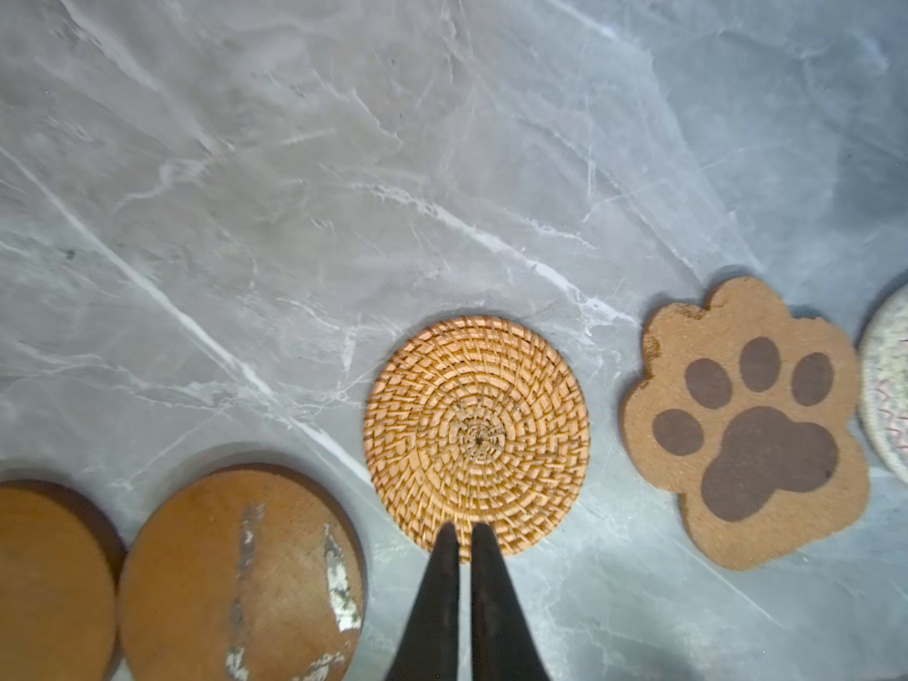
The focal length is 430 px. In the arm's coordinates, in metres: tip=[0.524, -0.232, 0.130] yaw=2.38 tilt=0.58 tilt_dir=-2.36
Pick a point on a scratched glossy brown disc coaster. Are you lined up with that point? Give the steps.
Scratched glossy brown disc coaster: pixel (242, 573)
Spot straight below the gripper: (457, 449)
Gap right in the image ≈ -0.096 m
Gap up in the image ≈ -0.050 m
Image right, in the arm's axes = (cos(yaw), sin(yaw)) = (cos(2.38), sin(2.38)) = (-0.724, 0.690)
Image up, in the arm's axes = (-sin(yaw), cos(yaw)) = (-0.690, -0.724)
Move = gap right * image right + gap up * image up = -0.096 * (-0.724, 0.690) + (-0.050) * (-0.690, -0.724) = (0.104, -0.030) m
New position = tip + move = (0.524, -0.232) + (0.104, -0.030) = (0.628, -0.262) m
Length of the move = sqrt(0.104^2 + (-0.030)^2) = 0.108 m
Lined up (within 0.02 m)? 0.108 >= 0.02, so no
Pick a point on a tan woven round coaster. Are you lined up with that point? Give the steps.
Tan woven round coaster: pixel (478, 421)
Spot straight below the gripper: (457, 449)
Gap right in the image ≈ 0.009 m
Gap up in the image ≈ 0.012 m
Image right, in the arm's axes = (cos(yaw), sin(yaw)) = (cos(2.38), sin(2.38)) = (-0.724, 0.690)
Image up, in the arm's axes = (-sin(yaw), cos(yaw)) = (-0.690, -0.724)
Move = gap right * image right + gap up * image up = 0.009 * (-0.724, 0.690) + 0.012 * (-0.690, -0.724) = (-0.015, -0.002) m
New position = tip + move = (0.524, -0.232) + (-0.015, -0.002) = (0.509, -0.234) m
Length of the move = sqrt((-0.015)^2 + (-0.002)^2) = 0.015 m
Lined up (within 0.02 m)? 0.015 < 0.02, so yes
